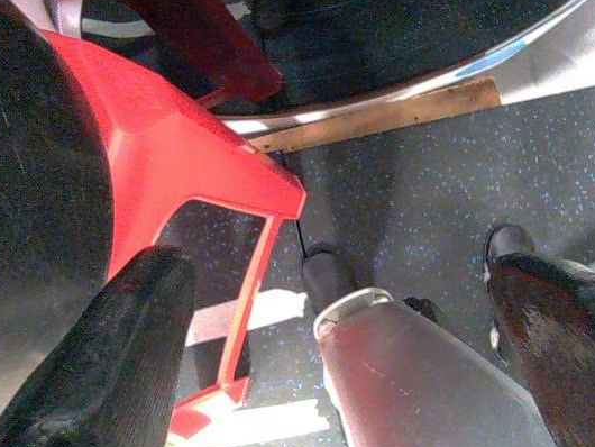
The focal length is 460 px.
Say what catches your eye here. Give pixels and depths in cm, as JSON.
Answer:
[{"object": "red stool", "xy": [184, 161], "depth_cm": 29.9}]

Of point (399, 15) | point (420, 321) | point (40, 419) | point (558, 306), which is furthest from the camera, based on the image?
point (399, 15)

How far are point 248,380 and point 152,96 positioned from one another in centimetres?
43.6

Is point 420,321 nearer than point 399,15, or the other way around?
point 420,321

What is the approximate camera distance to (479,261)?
0.63 meters

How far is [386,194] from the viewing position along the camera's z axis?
63.8cm

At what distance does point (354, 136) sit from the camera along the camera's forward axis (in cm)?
69.8

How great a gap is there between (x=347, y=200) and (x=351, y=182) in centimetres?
2.6

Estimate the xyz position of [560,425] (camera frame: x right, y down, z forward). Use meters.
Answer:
(0.047, 0.036, 0.080)

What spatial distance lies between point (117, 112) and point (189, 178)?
0.242 feet

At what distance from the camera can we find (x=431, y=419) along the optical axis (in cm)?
14.5

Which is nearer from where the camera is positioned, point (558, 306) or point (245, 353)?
point (558, 306)

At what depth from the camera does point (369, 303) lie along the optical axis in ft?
1.05

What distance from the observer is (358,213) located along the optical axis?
2.095ft

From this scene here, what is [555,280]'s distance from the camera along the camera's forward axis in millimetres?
79

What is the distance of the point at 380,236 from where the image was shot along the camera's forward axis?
2.091ft

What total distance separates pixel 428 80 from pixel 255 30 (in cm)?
23.7

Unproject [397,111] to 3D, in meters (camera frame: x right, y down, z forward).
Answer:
(0.153, -0.170, 0.698)
